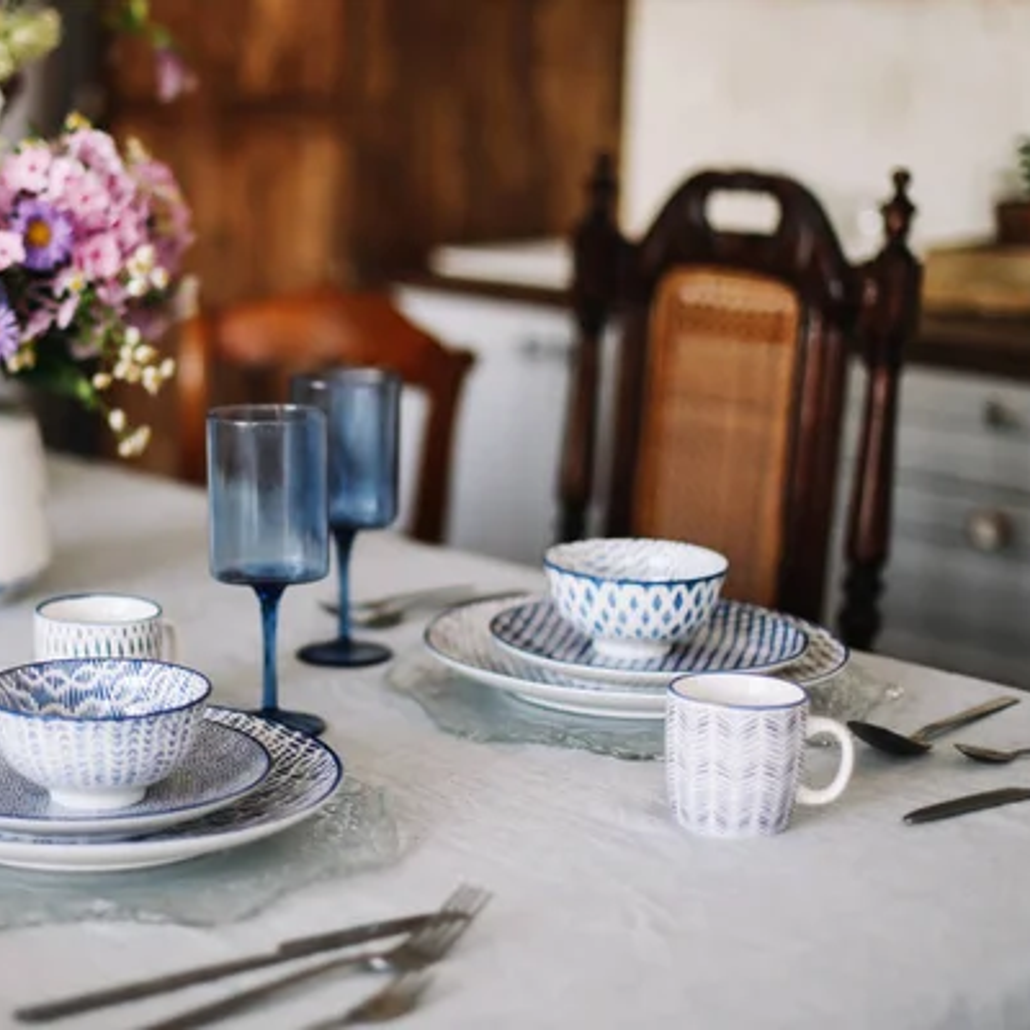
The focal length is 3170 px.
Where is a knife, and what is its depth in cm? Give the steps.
Pixel: (230, 969)
Opposite edges: (14, 1015), (467, 917)
Size in the image = sqrt((467 - 14)^2 + (1015 - 917)^2) = 463 px
Real size: about 23.2 cm
Distance from the camera = focal length * real size / size in the image = 3170 * 23.2 / 463 = 158.8 cm
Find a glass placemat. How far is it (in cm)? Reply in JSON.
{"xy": [99, 894], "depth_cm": 165.5}
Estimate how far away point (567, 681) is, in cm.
197.4
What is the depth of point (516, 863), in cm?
171.0
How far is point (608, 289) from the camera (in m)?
2.749
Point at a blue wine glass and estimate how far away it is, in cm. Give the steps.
Pixel: (269, 513)
Opposite edges: (261, 405), (287, 724)
Size in the image = sqrt((287 - 261)^2 + (724 - 405)^2) = 320 px
Real size: about 19.4 cm
Distance from the camera = focal length * real size / size in the image = 3170 * 19.4 / 320 = 192.2 cm
